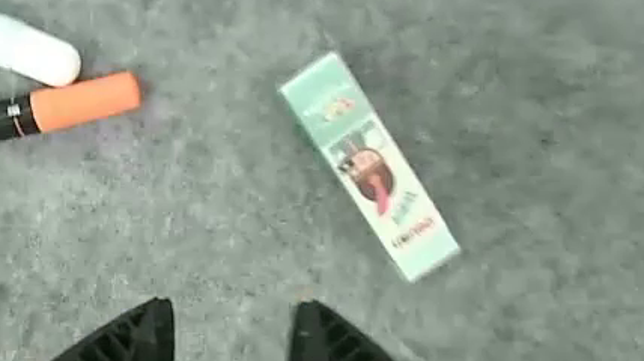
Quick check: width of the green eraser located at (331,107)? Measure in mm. I'd say 16mm.
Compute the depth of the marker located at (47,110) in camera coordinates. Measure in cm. Close to 16.2cm.
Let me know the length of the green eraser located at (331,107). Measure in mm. Around 58mm, longest side.
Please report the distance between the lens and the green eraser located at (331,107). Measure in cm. Maybe 16.1cm.
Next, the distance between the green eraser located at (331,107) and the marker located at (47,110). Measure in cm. 6.8cm
